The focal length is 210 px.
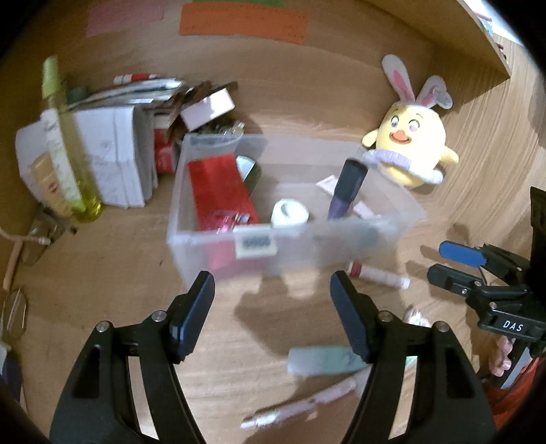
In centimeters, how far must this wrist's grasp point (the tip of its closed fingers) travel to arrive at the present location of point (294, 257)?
5.5

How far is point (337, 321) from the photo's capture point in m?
0.174

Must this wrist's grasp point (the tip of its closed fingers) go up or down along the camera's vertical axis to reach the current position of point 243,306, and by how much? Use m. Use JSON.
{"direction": "down", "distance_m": 0.042}

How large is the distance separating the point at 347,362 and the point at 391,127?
397 millimetres

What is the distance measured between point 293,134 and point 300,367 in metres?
0.385

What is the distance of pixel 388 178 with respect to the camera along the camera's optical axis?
24.7cm

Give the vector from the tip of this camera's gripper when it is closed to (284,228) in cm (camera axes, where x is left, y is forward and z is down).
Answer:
(-0.8, 1.4, -3.0)

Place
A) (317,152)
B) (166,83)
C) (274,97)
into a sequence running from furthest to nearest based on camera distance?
1. (274,97)
2. (317,152)
3. (166,83)

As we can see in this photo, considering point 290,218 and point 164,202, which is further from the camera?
point 164,202

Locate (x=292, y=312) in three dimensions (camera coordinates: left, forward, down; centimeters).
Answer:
(-1.8, 17.7, 8.3)

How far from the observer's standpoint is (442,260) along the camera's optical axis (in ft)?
0.818

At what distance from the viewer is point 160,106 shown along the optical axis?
199 mm

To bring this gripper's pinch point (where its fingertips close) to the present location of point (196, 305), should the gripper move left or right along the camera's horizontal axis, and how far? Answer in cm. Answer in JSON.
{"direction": "left", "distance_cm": 3.3}

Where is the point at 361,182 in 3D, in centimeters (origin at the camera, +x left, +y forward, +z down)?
(-9.2, 20.3, -4.0)

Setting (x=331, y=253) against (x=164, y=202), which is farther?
(x=164, y=202)

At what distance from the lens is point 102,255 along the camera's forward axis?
17.5cm

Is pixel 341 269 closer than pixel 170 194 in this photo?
Yes

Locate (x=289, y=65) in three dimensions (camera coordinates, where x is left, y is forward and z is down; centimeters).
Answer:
(-2.9, 28.8, -26.7)

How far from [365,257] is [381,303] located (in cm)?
6.1

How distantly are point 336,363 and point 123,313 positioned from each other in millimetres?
191

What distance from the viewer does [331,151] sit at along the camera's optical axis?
292 millimetres

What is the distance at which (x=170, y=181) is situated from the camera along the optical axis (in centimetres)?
27.9

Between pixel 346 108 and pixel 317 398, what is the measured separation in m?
0.459

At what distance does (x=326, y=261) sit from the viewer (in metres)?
0.207

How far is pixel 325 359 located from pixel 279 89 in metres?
0.389

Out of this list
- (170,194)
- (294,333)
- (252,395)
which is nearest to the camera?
(252,395)

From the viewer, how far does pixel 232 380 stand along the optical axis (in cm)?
12.6
